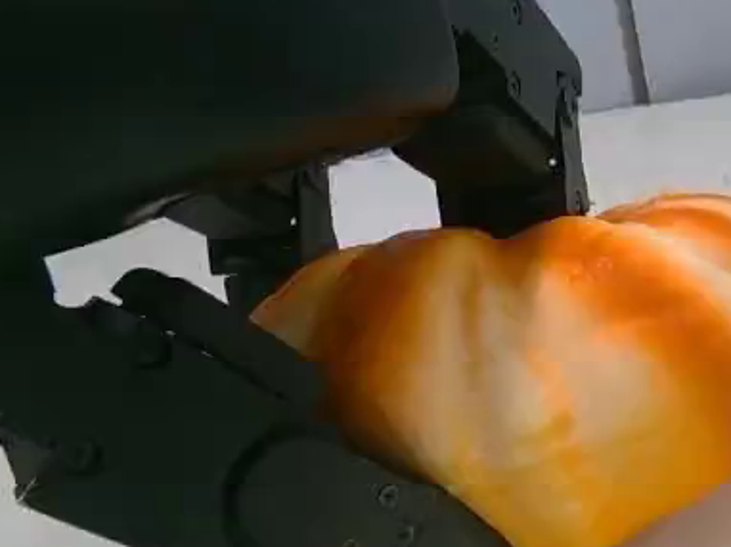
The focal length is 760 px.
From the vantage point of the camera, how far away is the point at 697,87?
40.8cm

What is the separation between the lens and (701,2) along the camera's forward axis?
1.258ft

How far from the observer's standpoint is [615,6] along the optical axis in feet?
1.336

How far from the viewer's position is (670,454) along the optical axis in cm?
10.6
